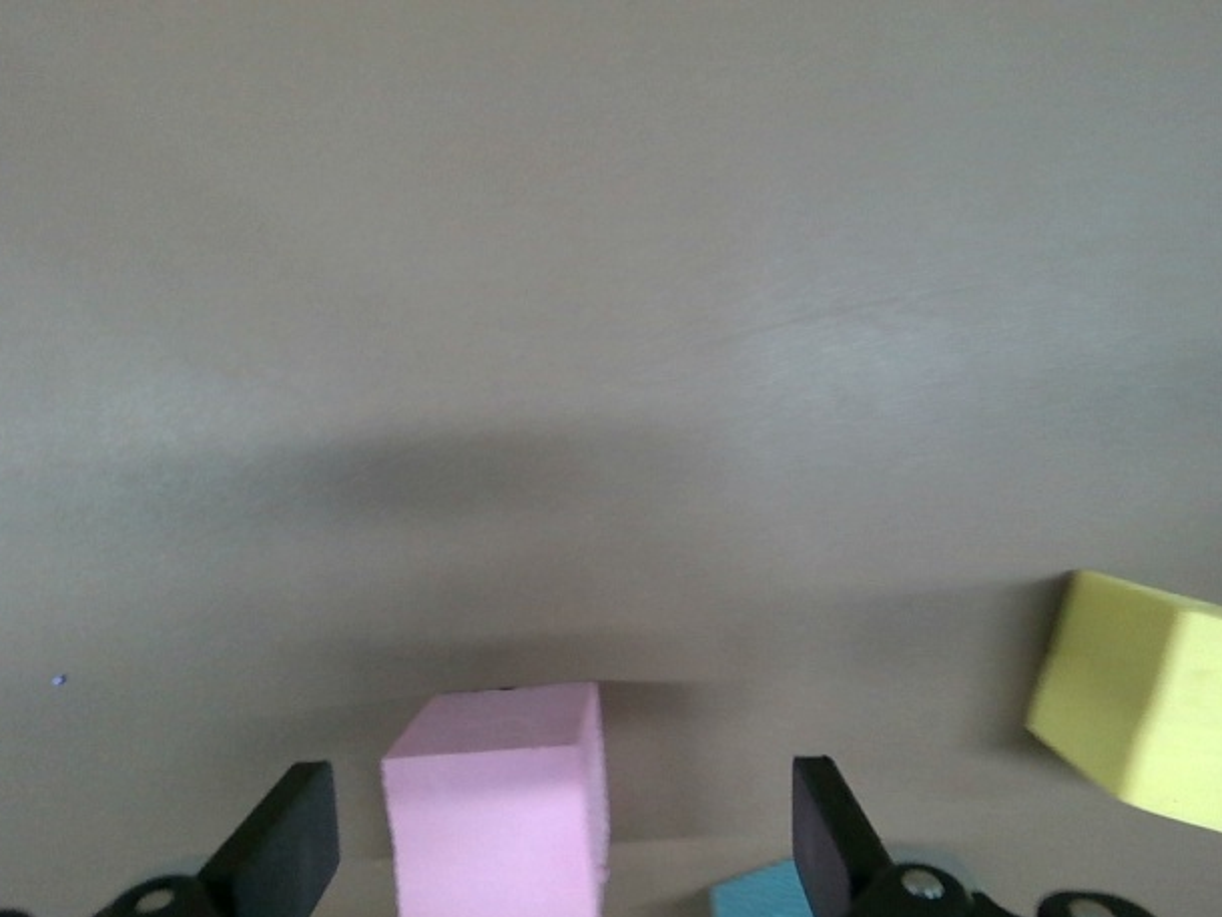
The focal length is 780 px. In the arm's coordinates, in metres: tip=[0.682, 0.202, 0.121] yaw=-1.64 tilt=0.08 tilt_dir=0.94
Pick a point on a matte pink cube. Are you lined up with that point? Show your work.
Matte pink cube: at (494, 773)
Spot straight below the gripper: (607, 619)
Gap right in the picture: about -0.029 m
Gap up in the picture: about -0.029 m
Picture right, in the arm's axes = (cos(yaw), sin(yaw)) = (cos(-1.64), sin(-1.64)) = (-0.069, -0.998)
Picture up, in the arm's axes = (-sin(yaw), cos(yaw)) = (0.998, -0.069)
Move = gap right * picture right + gap up * picture up = -0.029 * (-0.069, -0.998) + (-0.029) * (0.998, -0.069) = (-0.027, 0.031) m
Goal = tip + move = (0.682, 0.202) + (-0.027, 0.031) = (0.655, 0.233) m
Distance to move = sqrt((-0.027)^2 + 0.031^2) = 0.041 m
Lined up (within 0.02 m)? 0.041 >= 0.02, so no
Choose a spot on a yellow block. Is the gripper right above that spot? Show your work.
Yellow block: at (1144, 693)
Spot straight below the gripper: (607, 619)
Gap right in the picture: about 0.167 m
Gap up in the picture: about -0.010 m
Picture right, in the arm's axes = (cos(yaw), sin(yaw)) = (cos(-1.64), sin(-1.64)) = (-0.069, -0.998)
Picture up, in the arm's axes = (-sin(yaw), cos(yaw)) = (0.998, -0.069)
Move = gap right * picture right + gap up * picture up = 0.167 * (-0.069, -0.998) + (-0.010) * (0.998, -0.069) = (-0.022, -0.166) m
Goal = tip + move = (0.682, 0.202) + (-0.022, -0.166) = (0.660, 0.036) m
Distance to move = sqrt((-0.022)^2 + (-0.166)^2) = 0.167 m
Lined up (within 0.02 m)? 0.167 >= 0.02, so no
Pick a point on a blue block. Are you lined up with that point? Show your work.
Blue block: at (761, 911)
Spot straight below the gripper: (607, 619)
Gap right in the picture: about 0.055 m
Gap up in the picture: about -0.100 m
Picture right, in the arm's axes = (cos(yaw), sin(yaw)) = (cos(-1.64), sin(-1.64)) = (-0.069, -0.998)
Picture up, in the arm's axes = (-sin(yaw), cos(yaw)) = (0.998, -0.069)
Move = gap right * picture right + gap up * picture up = 0.055 * (-0.069, -0.998) + (-0.100) * (0.998, -0.069) = (-0.104, -0.048) m
Goal = tip + move = (0.682, 0.202) + (-0.104, -0.048) = (0.578, 0.154) m
Distance to move = sqrt((-0.104)^2 + (-0.048)^2) = 0.115 m
Lined up (within 0.02 m)? 0.115 >= 0.02, so no
